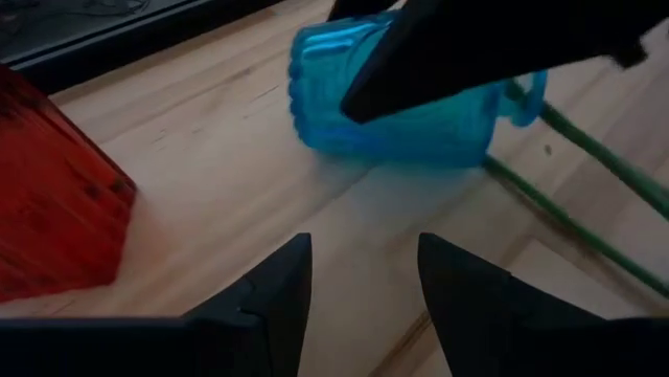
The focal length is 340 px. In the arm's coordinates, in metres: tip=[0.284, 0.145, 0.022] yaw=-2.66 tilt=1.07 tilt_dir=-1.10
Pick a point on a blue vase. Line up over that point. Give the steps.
Blue vase: pixel (440, 132)
Going straight down, the gripper lands at: (362, 284)
Error right in the picture: about 0.027 m
Error up in the picture: about 0.039 m
Picture right, in the arm's axes = (cos(yaw), sin(yaw)) = (cos(-2.66), sin(-2.66)) = (-0.886, -0.463)
Picture up, in the arm's axes = (-sin(yaw), cos(yaw)) = (0.463, -0.886)
Move = error right * picture right + error up * picture up = 0.027 * (-0.886, -0.463) + 0.039 * (0.463, -0.886) = (-0.006, -0.047) m
New position = tip + move = (0.284, 0.145) + (-0.006, -0.047) = (0.278, 0.098) m
Length of the move = sqrt((-0.006)^2 + (-0.047)^2) = 0.047 m
Lined up already (within 0.02 m)? 0.047 >= 0.02, so no
